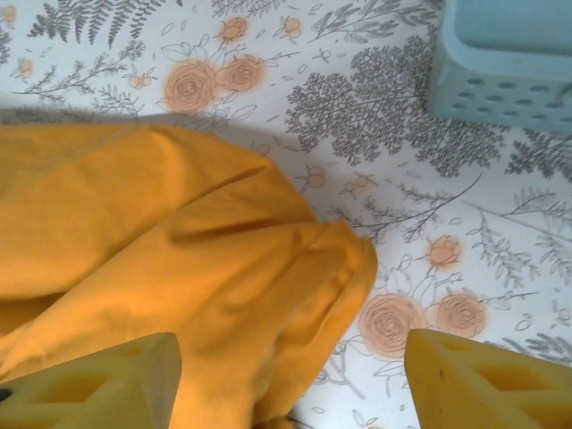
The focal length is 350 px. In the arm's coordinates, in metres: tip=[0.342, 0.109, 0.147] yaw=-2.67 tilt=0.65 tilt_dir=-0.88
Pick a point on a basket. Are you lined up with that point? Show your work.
Basket: at (501, 71)
Where the gripper would land if it went straight down: (320, 317)
Error right in the picture: about 0.084 m
Error up in the picture: about 0.102 m
Picture right, in the arm's axes = (cos(yaw), sin(yaw)) = (cos(-2.67), sin(-2.67)) = (-0.891, -0.454)
Picture up, in the arm's axes = (-sin(yaw), cos(yaw)) = (0.454, -0.891)
Move = error right * picture right + error up * picture up = 0.084 * (-0.891, -0.454) + 0.102 * (0.454, -0.891) = (-0.029, -0.129) m
New position = tip + move = (0.342, 0.109) + (-0.029, -0.129) = (0.313, -0.020) m
Distance to move = sqrt((-0.029)^2 + (-0.129)^2) = 0.132 m
Lined up (within 0.02 m)? 0.132 >= 0.02, so no
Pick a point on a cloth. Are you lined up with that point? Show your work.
Cloth: at (86, 237)
Where the gripper would land if it went straight down: (320, 317)
Error right in the picture: about -0.130 m
Error up in the picture: about 0.045 m
Picture right, in the arm's axes = (cos(yaw), sin(yaw)) = (cos(-2.67), sin(-2.67)) = (-0.891, -0.454)
Picture up, in the arm's axes = (-sin(yaw), cos(yaw)) = (0.454, -0.891)
Move = error right * picture right + error up * picture up = -0.130 * (-0.891, -0.454) + 0.045 * (0.454, -0.891) = (0.136, 0.019) m
New position = tip + move = (0.342, 0.109) + (0.136, 0.019) = (0.478, 0.128) m
Distance to move = sqrt(0.136^2 + 0.019^2) = 0.137 m
Lined up (within 0.02 m)? 0.137 >= 0.02, so no
